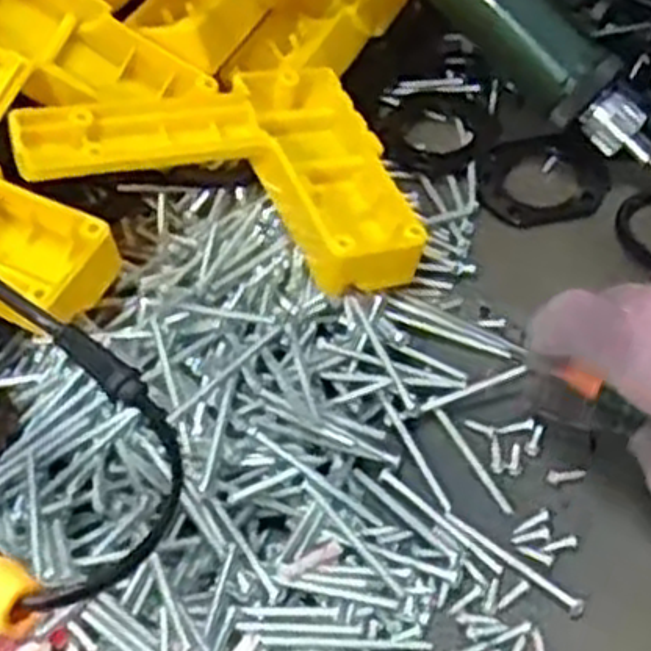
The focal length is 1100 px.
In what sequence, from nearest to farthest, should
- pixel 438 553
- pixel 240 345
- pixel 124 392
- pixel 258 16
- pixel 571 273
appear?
pixel 124 392
pixel 438 553
pixel 240 345
pixel 571 273
pixel 258 16

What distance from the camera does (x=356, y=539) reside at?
38.0cm

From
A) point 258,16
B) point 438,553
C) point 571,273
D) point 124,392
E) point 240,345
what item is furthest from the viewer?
point 258,16

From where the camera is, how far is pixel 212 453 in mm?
387

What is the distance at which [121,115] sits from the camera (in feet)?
1.511

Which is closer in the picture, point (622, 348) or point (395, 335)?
point (622, 348)

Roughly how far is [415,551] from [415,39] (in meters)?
0.288

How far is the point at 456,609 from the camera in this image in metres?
0.365

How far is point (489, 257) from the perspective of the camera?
48.1cm

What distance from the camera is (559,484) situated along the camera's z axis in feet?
1.296

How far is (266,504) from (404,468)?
0.051 metres

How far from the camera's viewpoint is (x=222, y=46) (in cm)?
51.9

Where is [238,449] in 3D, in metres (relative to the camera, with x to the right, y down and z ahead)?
(-0.030, 0.043, 0.392)

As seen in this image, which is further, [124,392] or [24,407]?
[24,407]

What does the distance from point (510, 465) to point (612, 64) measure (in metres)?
0.193

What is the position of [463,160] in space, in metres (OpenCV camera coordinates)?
(0.066, -0.079, 0.518)

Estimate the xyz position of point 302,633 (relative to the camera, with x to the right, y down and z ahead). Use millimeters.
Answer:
(-7, 98, 359)

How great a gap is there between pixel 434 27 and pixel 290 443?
259mm

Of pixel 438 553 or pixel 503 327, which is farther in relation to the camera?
pixel 503 327

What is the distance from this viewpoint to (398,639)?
1.180ft

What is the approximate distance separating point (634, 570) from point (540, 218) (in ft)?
0.584

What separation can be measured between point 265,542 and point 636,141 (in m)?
0.245

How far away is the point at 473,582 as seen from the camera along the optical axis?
14.58 inches
